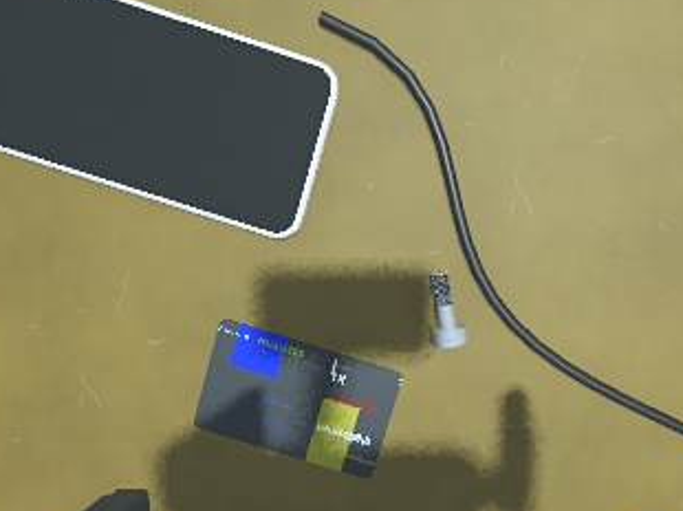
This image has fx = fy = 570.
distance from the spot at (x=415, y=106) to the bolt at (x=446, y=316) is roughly 89 mm
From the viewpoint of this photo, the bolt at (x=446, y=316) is 239 mm away.
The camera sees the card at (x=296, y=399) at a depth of 266 mm.
